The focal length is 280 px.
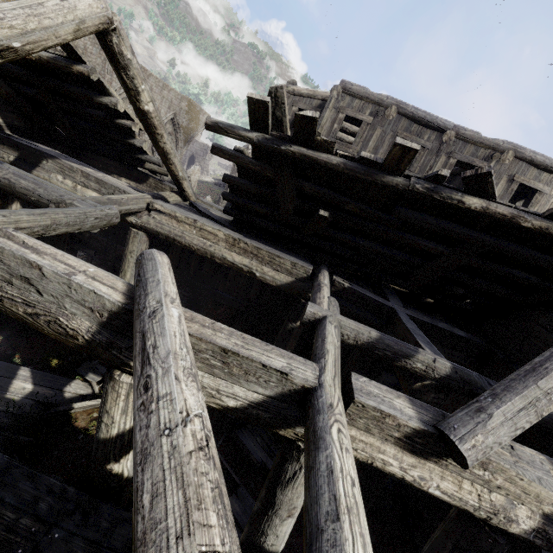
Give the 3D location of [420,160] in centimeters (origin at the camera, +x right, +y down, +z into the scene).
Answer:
(541, -437, 1041)

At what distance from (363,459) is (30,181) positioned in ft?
22.6

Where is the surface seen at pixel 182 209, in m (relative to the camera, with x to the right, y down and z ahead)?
(-2.41, -1.72, 7.10)

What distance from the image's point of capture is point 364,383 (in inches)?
131

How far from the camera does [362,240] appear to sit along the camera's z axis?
666 centimetres

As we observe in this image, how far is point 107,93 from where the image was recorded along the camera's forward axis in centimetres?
604

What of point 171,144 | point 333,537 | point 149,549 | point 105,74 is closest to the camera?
point 149,549

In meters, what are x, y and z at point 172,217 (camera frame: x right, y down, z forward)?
(-2.59, -1.47, 6.88)

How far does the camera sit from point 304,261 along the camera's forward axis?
279 inches

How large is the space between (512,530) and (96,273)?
5482 millimetres

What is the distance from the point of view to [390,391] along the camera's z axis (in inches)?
132

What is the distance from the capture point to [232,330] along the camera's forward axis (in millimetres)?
3285

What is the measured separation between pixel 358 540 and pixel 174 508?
114 cm

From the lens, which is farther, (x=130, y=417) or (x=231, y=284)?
(x=231, y=284)

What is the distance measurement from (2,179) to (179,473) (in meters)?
6.31

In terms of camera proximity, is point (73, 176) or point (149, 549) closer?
point (149, 549)

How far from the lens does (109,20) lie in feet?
12.7

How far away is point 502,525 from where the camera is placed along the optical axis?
3.03m

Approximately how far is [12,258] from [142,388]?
2557 millimetres

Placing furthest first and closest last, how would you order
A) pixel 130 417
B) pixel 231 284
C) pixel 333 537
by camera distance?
pixel 231 284 → pixel 130 417 → pixel 333 537

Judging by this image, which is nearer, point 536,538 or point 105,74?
point 536,538

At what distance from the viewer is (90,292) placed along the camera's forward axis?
9.93ft

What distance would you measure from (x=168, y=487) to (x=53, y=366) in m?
8.89
